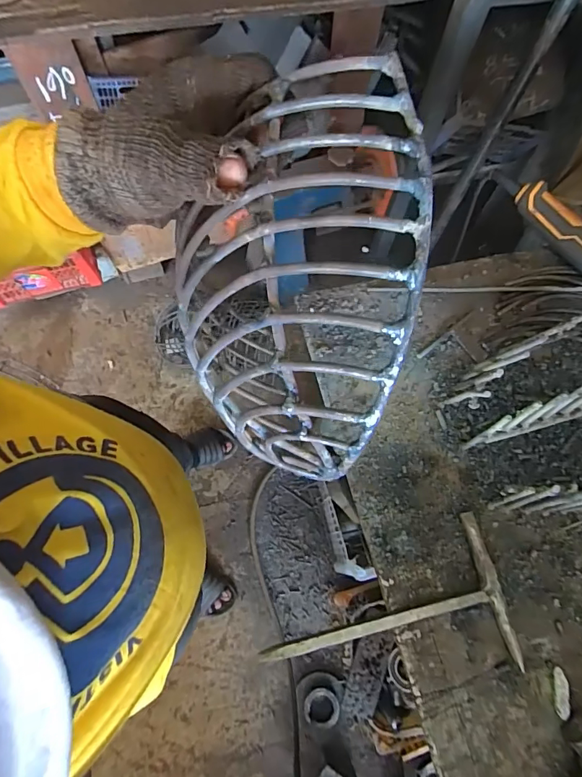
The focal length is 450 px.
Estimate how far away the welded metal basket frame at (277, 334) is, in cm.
24.2
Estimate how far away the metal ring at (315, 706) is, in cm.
108.0
